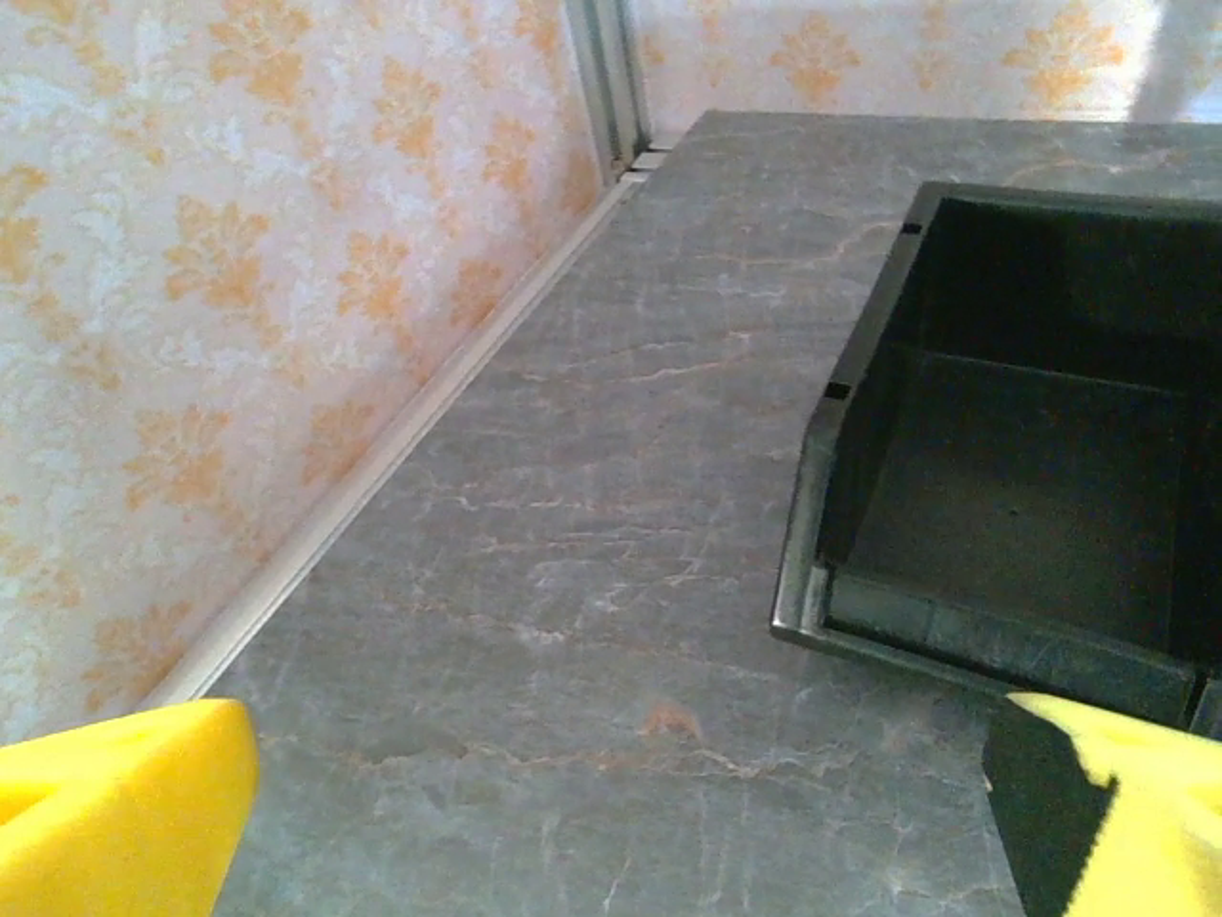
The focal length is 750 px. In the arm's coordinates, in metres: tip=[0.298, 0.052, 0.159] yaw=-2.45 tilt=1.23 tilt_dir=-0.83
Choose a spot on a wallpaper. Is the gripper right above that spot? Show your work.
Wallpaper: at (270, 201)
Spot straight below the gripper: below the picture
Error right in the picture ≈ -0.169 m
Error up in the picture ≈ 0.293 m
Picture right, in the arm's axes = (cos(yaw), sin(yaw)) = (cos(-2.45), sin(-2.45)) = (-0.770, -0.638)
Picture up, in the arm's axes = (-sin(yaw), cos(yaw)) = (0.638, -0.770)
Move = error right × picture right + error up × picture up = -0.169 × (-0.770, -0.638) + 0.293 × (0.638, -0.770) = (0.317, -0.118) m
Goal = tip + move = (0.298, 0.052) + (0.317, -0.118) = (0.615, -0.066) m
Length of the move = √(0.317² + (-0.118)²) = 0.338 m
Lined up (within 0.02 m)? 0.338 ≥ 0.02, so no
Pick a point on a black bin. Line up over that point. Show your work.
Black bin: at (1007, 511)
Spot straight below the gripper: below the picture
Error right in the picture ≈ 0.124 m
Error up in the picture ≈ 0.136 m
Picture right, in the arm's axes = (cos(yaw), sin(yaw)) = (cos(-2.45), sin(-2.45)) = (-0.770, -0.638)
Picture up, in the arm's axes = (-sin(yaw), cos(yaw)) = (0.638, -0.770)
Move = error right × picture right + error up × picture up = 0.124 × (-0.770, -0.638) + 0.136 × (0.638, -0.770) = (-0.009, -0.184) m
Goal = tip + move = (0.298, 0.052) + (-0.009, -0.184) = (0.289, -0.132) m
Length of the move = √((-0.009)² + (-0.184)²) = 0.184 m
Already lined up (within 0.02 m)? 0.184 ≥ 0.02, so no
